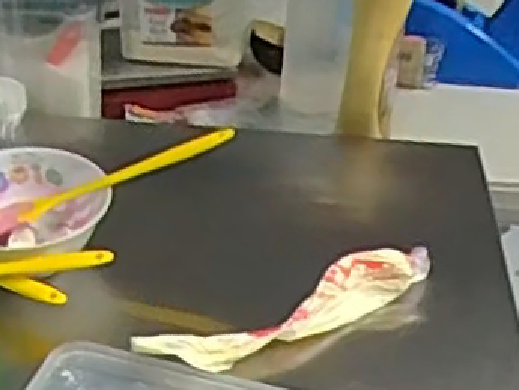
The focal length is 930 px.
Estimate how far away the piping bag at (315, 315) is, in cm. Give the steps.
Opposite edges: (145, 353), (424, 247)
Real span: about 19.9 cm
Apparent span = sqrt((424 - 145)^2 + (353 - 247)^2) = 298 px
Distance = focal length * real span / apparent span = 930 * 19.9 / 298 = 62.1 cm
